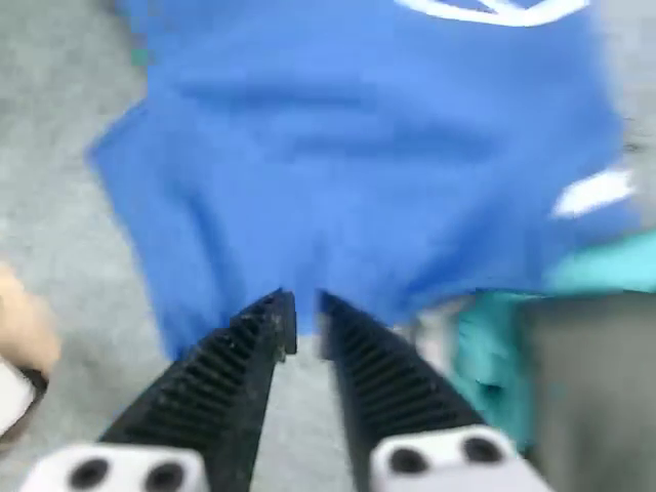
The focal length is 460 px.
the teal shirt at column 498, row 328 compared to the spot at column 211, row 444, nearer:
spot at column 211, row 444
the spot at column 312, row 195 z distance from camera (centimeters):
19.9
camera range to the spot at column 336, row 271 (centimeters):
21.1
